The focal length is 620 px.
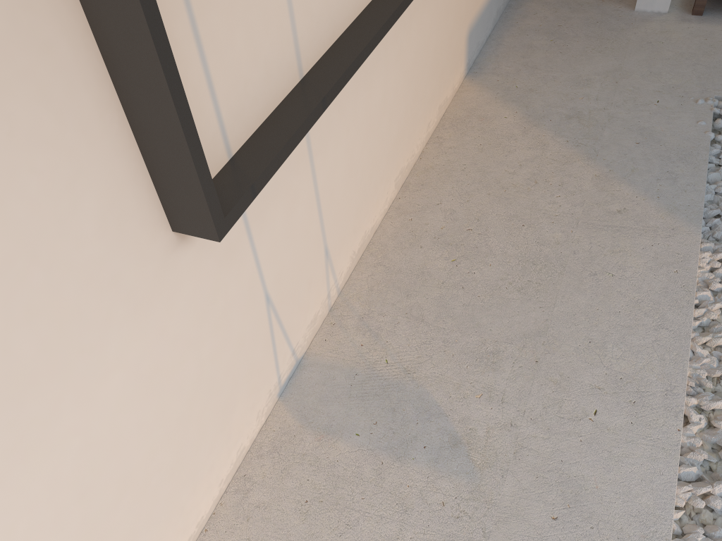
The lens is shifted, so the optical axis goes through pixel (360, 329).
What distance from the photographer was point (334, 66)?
148cm

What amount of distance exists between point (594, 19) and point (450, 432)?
2624mm

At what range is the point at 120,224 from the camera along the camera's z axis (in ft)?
3.43

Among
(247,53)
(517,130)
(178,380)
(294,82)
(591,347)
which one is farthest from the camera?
(517,130)

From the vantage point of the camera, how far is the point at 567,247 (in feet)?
7.04

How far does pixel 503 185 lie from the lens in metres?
2.40

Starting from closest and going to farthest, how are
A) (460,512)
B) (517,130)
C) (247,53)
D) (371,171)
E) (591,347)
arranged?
1. (247,53)
2. (460,512)
3. (591,347)
4. (371,171)
5. (517,130)

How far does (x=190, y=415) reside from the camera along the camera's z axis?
1395mm

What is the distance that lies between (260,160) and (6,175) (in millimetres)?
522

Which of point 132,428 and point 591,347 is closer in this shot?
point 132,428

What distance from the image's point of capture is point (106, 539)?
122 cm

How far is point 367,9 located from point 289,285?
774 mm

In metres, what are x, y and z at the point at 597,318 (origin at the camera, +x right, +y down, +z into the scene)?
(0.73, -0.03, 1.93)

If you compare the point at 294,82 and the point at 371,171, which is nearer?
the point at 294,82

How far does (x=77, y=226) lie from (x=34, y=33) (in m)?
0.27

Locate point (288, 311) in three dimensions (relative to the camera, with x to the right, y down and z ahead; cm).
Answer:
(-20, -5, 174)

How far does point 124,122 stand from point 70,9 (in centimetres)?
18

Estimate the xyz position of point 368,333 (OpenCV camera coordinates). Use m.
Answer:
(0.02, 0.01, 1.96)

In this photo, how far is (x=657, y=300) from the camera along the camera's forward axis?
77.1 inches

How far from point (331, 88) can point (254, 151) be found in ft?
0.92

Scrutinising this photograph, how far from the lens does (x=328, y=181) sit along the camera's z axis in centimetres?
178

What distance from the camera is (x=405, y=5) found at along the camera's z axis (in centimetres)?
172

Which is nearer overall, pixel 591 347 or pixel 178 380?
pixel 178 380
